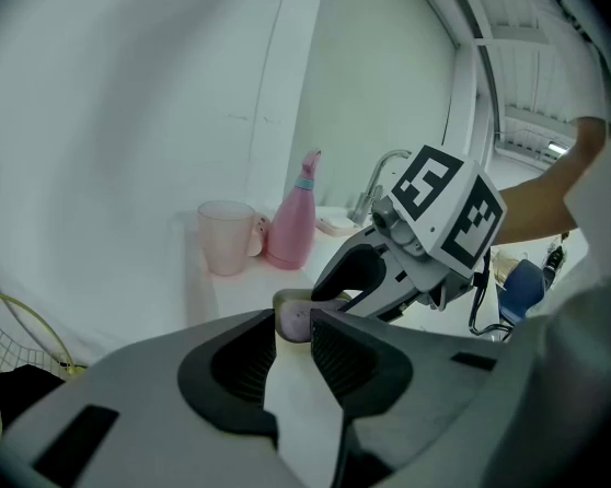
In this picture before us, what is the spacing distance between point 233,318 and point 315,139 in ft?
1.987

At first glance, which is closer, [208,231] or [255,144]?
[208,231]

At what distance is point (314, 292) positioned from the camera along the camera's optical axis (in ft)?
0.640

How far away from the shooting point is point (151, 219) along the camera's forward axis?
0.876ft

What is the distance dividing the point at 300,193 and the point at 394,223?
0.490ft

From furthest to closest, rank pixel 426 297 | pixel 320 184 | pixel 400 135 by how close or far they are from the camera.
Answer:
pixel 400 135
pixel 320 184
pixel 426 297

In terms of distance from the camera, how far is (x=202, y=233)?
0.617 ft

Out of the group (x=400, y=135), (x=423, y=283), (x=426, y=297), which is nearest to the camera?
(x=423, y=283)

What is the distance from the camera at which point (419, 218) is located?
10.2 centimetres

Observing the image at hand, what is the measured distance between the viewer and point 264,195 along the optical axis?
0.375 meters

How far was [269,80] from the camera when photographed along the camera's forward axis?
0.805ft

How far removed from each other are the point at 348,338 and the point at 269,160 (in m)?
0.368

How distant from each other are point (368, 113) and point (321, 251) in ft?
2.174

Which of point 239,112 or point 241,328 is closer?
point 241,328

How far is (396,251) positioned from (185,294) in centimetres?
23.9

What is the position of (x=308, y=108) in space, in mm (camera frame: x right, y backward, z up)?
(16, -447, 446)

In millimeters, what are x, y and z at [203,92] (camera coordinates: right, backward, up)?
(-188, -203, 282)

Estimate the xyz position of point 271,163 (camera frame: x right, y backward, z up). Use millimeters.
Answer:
(-77, -344, 183)

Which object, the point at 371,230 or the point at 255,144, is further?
the point at 255,144

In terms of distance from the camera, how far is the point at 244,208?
0.229 m

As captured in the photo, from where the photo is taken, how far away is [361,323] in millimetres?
83

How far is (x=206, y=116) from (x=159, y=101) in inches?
3.87

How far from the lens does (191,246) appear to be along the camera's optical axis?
0.244 meters
